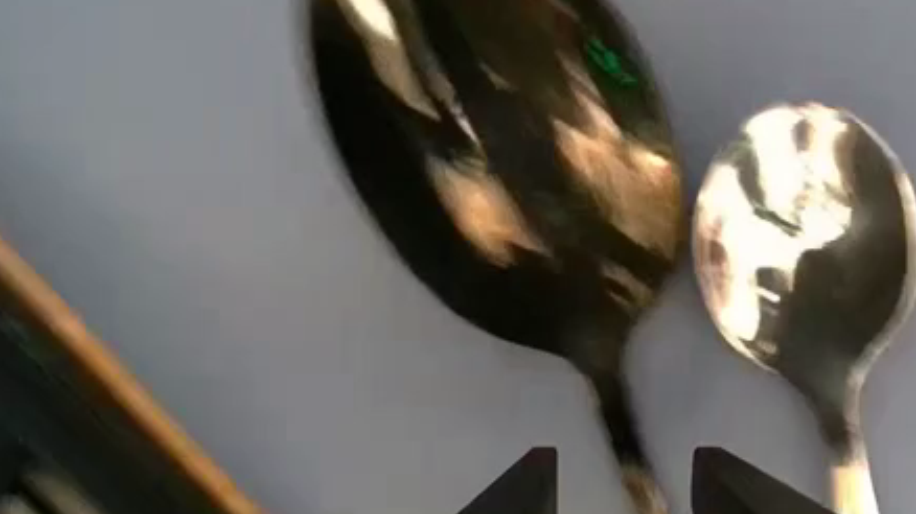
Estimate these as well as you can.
**Using clock directions with 12 straight ahead, is the shiny silver spoon @ (804, 237) nearer 3 o'clock or 9 o'clock for someone in front of the camera facing it?**
9 o'clock

**Suppose a coordinate system puts the dark bronze-toned spoon @ (511, 161) at a higher x than the shiny silver spoon @ (804, 237). Toward which image side, left or right, does x increase?**
Left

